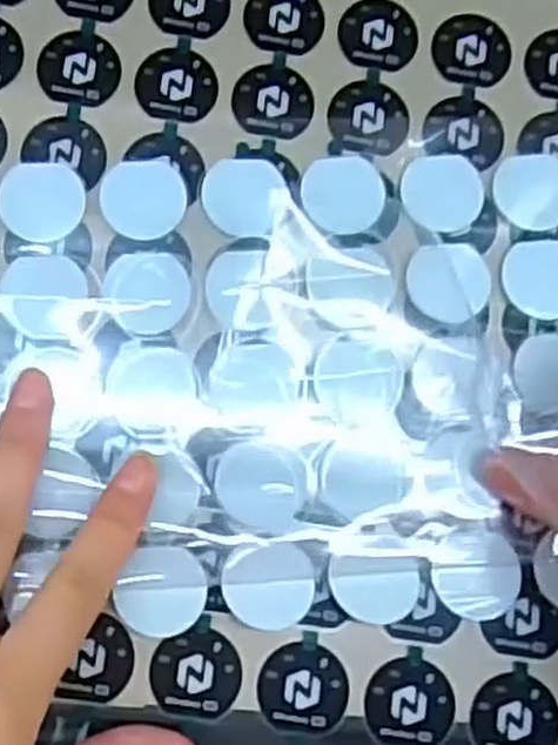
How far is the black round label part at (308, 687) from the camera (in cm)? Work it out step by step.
Edge pixels: (303, 640), (303, 733)
Actual span ≈ 2.5 cm
Apparent span = 733 − 640 = 93 px
Focal length ≈ 900 px
Distance from the camera = focal length × actual span / apparent span = 900 × 2.5 / 93 = 24.2 cm
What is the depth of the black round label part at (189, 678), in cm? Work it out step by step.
Edge pixels: (196, 625), (196, 717)
Actual span ≈ 2.5 cm
Apparent span = 717 − 625 = 92 px
Distance from the camera = focal length × actual span / apparent span = 900 × 2.5 / 92 = 24.5 cm
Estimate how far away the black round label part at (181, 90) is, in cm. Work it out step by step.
Edge pixels: (134, 85), (218, 85)
Actual span ≈ 2.5 cm
Apparent span = 218 − 134 = 84 px
Distance from the camera = focal length × actual span / apparent span = 900 × 2.5 / 84 = 26.8 cm
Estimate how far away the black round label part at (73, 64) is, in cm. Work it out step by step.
Edge pixels: (36, 68), (120, 68)
Actual span ≈ 2.5 cm
Apparent span = 120 − 36 = 84 px
Distance from the camera = focal length × actual span / apparent span = 900 × 2.5 / 84 = 26.8 cm
